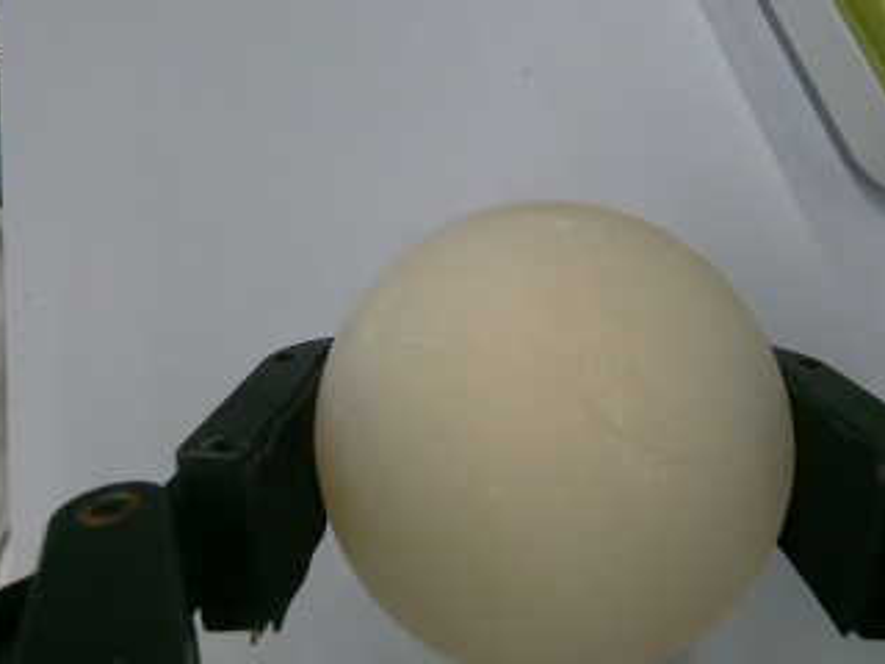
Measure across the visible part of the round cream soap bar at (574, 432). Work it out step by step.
Physical size ~ 6.0 cm
Opposite edges: (316, 432), (789, 432)
Size in pixels = 789 - 316 = 473 px
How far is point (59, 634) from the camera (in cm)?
4.8
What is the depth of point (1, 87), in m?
0.195
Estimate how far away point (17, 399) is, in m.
0.161
